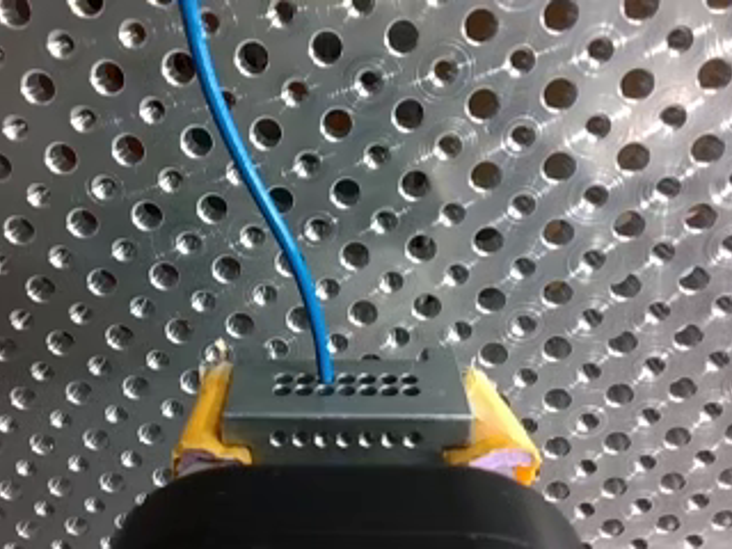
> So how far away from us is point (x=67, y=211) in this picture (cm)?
Depth: 20.4cm.
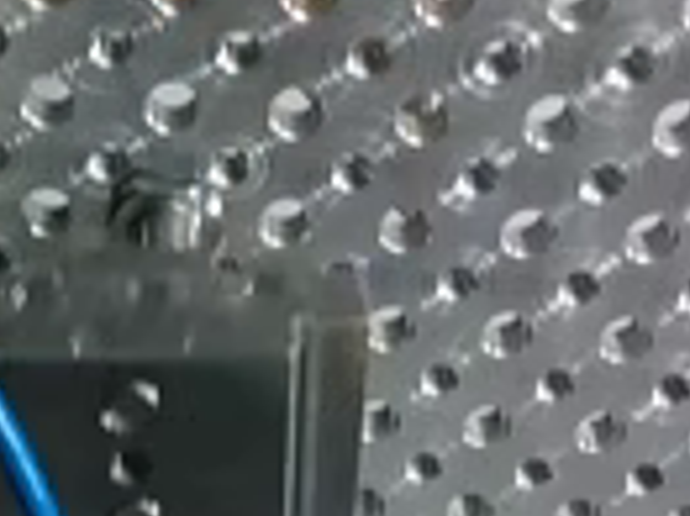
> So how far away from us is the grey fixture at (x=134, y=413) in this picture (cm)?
Depth: 12.8cm.
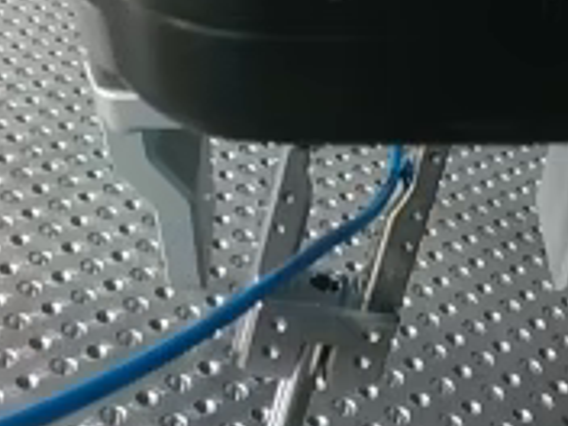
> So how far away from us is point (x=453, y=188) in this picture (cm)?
Depth: 51.0cm.
